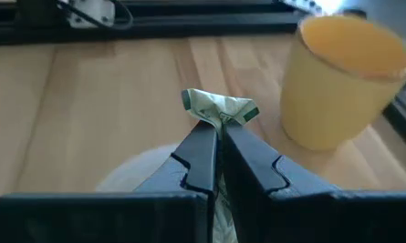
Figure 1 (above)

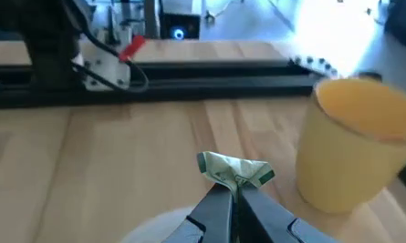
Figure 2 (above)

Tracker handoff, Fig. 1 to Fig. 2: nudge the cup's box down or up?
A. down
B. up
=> A. down
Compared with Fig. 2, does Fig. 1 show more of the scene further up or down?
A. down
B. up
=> A. down
